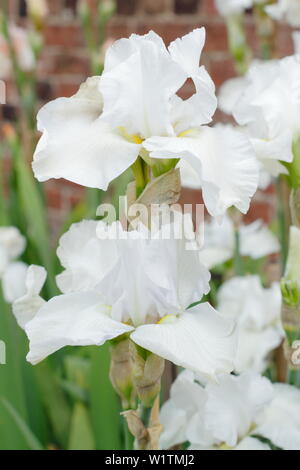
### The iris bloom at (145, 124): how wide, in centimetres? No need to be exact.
It's about 12 cm across.

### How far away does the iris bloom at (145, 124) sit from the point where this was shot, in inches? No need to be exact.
I'd estimate 25 in.

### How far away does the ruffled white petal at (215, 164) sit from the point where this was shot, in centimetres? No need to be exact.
I'd say 60 cm.

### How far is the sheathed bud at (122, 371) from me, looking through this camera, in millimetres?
652 mm.

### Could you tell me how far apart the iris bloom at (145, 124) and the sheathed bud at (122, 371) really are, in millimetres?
Straight line: 149 mm.

